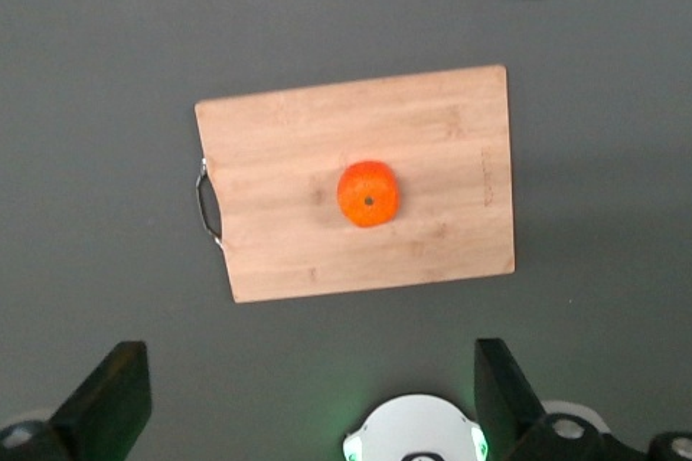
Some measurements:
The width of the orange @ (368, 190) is 6.1 cm.
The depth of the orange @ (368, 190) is 55.9 cm.
